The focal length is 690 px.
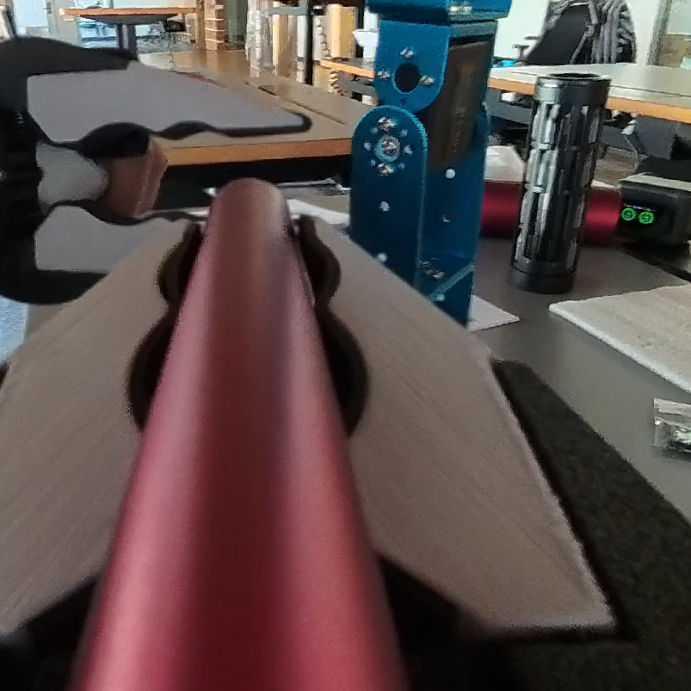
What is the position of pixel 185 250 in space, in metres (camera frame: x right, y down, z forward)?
(-0.029, -0.017, 0.117)

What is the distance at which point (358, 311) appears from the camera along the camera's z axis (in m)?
0.106

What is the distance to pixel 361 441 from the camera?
0.084 m

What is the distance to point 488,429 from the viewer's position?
8.7 cm

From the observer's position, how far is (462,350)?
100 millimetres

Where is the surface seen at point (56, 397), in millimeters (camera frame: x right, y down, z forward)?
(-37, 7, 85)

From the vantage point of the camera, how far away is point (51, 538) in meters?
0.069

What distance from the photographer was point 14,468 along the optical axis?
7.6 cm

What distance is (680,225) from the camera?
741mm

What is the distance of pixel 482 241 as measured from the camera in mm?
767

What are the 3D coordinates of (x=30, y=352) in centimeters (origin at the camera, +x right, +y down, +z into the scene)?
(-4.4, 0.1, 9.2)

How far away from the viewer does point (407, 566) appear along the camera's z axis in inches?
2.80
